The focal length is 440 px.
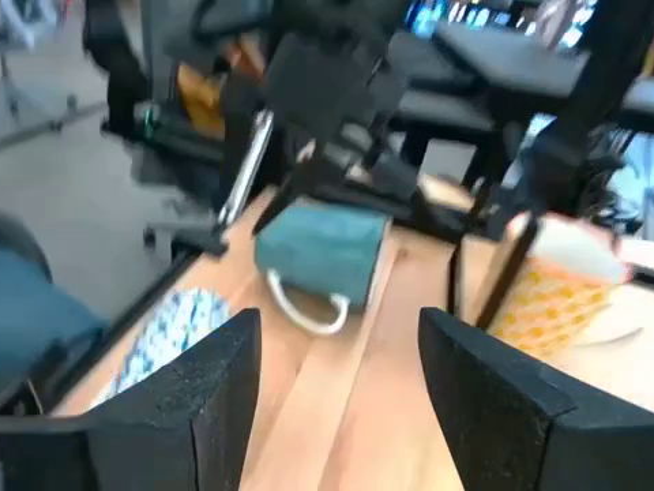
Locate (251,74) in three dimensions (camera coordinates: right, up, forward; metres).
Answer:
(-0.052, 0.117, 0.299)

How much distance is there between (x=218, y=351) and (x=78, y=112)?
298.7cm

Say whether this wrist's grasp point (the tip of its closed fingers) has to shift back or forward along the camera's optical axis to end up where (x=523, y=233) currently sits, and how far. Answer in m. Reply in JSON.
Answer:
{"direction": "forward", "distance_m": 0.197}

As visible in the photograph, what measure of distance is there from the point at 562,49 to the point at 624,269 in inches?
37.40

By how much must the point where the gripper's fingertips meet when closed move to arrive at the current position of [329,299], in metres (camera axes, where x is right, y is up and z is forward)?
(-0.003, -0.036, 0.344)

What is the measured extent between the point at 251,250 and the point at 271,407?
0.203 metres

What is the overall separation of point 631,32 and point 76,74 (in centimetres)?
337.9

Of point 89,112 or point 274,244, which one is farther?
point 89,112

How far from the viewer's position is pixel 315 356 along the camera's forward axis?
39.8 centimetres

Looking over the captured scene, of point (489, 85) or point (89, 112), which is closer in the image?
point (489, 85)

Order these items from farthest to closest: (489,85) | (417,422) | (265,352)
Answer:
(489,85) > (265,352) > (417,422)

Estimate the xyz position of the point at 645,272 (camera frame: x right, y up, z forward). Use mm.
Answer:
(402, -34, 578)

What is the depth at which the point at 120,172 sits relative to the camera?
2.107 m

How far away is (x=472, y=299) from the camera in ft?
1.420

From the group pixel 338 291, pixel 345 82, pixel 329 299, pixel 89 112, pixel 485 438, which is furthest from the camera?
pixel 89 112

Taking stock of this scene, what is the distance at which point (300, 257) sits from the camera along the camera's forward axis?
0.419 meters

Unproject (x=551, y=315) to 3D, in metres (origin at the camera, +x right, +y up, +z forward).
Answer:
(0.163, -0.051, 0.329)

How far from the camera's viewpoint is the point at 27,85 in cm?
267.7

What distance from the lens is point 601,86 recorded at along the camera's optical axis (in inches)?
18.00

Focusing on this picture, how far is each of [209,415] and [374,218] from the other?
1.212 ft

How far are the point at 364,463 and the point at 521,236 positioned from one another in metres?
0.197

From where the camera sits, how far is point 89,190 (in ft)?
6.379

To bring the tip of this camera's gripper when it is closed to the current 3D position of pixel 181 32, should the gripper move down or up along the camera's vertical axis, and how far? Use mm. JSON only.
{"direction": "up", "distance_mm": 153}

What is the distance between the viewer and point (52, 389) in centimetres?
31.8

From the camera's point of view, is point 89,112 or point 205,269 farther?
point 89,112

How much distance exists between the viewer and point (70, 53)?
3.236 m

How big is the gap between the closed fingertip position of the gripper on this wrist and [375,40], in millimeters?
214
